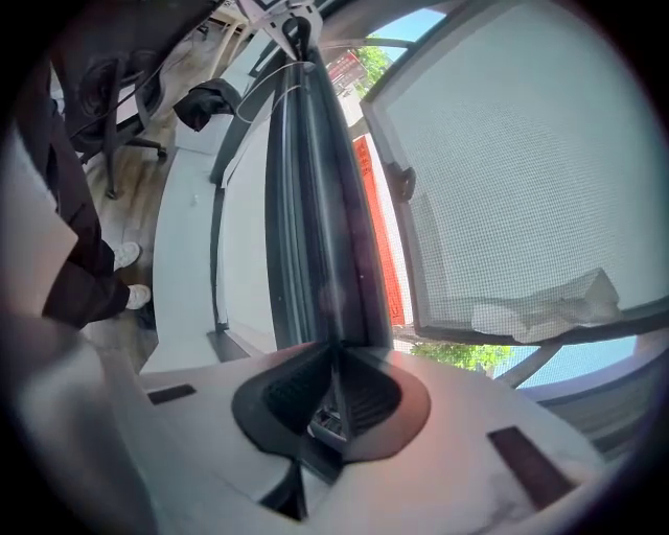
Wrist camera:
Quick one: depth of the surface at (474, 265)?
0.26 meters

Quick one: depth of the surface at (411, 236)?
0.37 meters

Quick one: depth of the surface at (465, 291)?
0.28 meters

